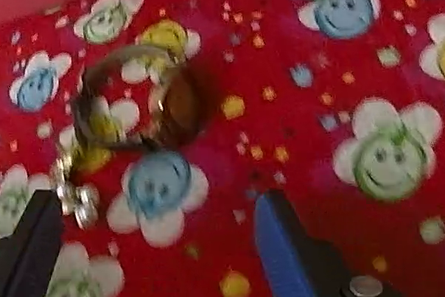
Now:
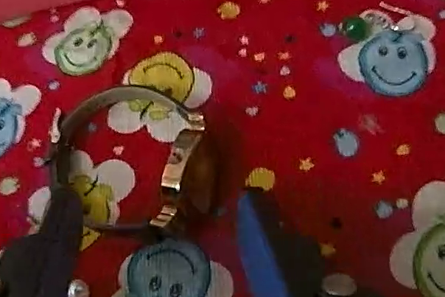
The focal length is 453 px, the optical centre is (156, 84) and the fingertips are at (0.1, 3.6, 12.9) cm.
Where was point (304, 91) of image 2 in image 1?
[270, 40]
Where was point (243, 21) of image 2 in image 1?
out of view
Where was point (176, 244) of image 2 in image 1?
[165, 154]
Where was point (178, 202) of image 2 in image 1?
[163, 117]
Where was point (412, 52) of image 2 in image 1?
[360, 4]
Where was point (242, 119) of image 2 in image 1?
[222, 65]
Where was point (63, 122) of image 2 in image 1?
[86, 78]
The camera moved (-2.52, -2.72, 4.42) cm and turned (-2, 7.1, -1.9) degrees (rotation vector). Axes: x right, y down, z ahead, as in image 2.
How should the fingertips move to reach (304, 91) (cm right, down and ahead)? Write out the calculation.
Match in image 1: (270, 40)
Lens distortion: small
Without the rotation = (270, 40) rotated by (2, -7.1, 1.9) degrees = (214, 28)
Disparity in x = 214 − 304 = -90 px
Pixels from centre = 214 − 156 = 58 px
Depth = (focal length × move right − pixels from centre × move ahead) ÷ disparity = (453 × (-2.52) − 58 × 4.42) ÷ (-90) = (-1141.56 − 256.36) ÷ (-90) = -1397.92 ÷ (-90) = 15.5 cm
Right of the camera ≈ 5.3 cm
Down from the camera ≈ 0.2 cm
Offset = (right, down, depth) − fingertips = (5.3, 0.2, 15.5) − (0.1, 3.6, 12.9) = (5.2, -3.4, 2.6) cm
Would the fingertips close on that exact spot? no
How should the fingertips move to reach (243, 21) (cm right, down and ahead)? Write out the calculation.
Match in image 1: out of view, so can't triangulate
Estimated depth ≈ 17.6 cm
Right of the camera = (x − centre x) × depth ÷ focal length = (243 − 156) × 17.6 ÷ 453 = 3.4 cm
Down from the camera = (y − centre y) × depth ÷ focal length = (21 − 84) × 17.6 ÷ 453 = -2.4 cm
Offset = (right, down, depth) − fingertips = (3.4, -2.4, 17.6) − (0.1, 3.6, 12.9) = (3.3, -6.0, 4.7) cm
Would the fingertips close on that exact spot? no
